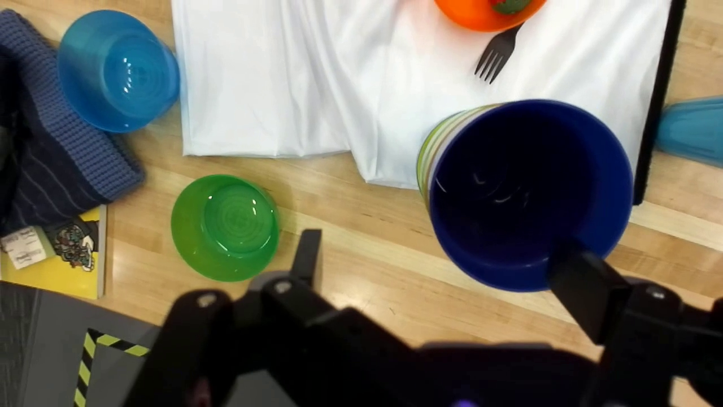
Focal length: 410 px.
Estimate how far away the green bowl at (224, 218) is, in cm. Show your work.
True span: about 11.9 cm
Edges: (225, 174), (225, 281)
Span in the image = 281 - 174 = 107 px
Depth = focal length * true span / span in the image = 410 * 11.9 / 107 = 45.6 cm
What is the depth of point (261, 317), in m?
0.109
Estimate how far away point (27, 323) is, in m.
1.731
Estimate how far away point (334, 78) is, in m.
0.426
